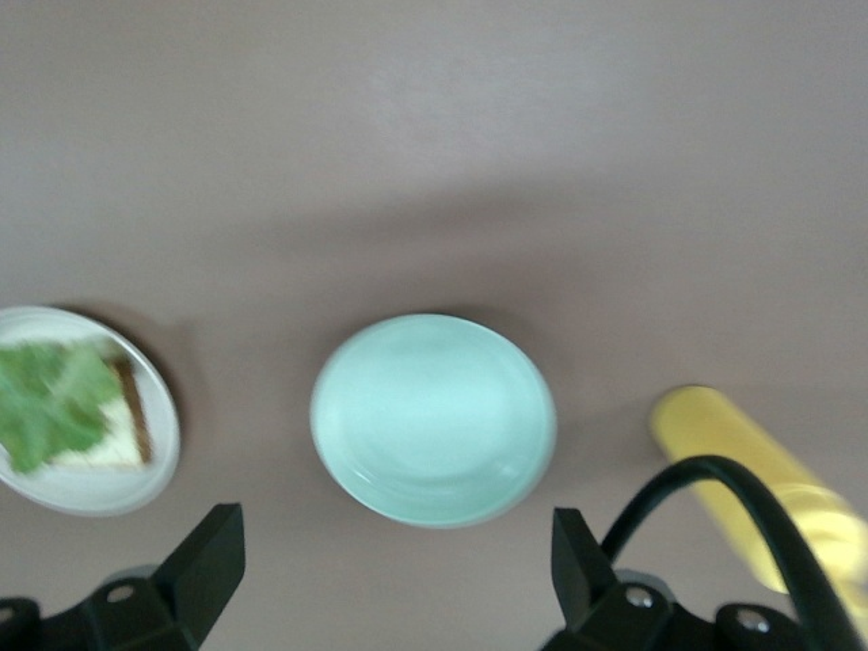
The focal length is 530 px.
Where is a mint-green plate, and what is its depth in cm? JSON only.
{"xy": [431, 412], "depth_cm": 45.9}
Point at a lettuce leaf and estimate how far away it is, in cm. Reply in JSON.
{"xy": [56, 385], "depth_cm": 45.3}
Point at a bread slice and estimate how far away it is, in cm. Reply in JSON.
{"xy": [125, 448], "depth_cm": 47.3}
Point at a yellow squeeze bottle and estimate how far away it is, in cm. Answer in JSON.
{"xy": [695, 419], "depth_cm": 40.5}
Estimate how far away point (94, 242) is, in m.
0.428
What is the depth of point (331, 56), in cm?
37.5
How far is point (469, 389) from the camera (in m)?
0.450
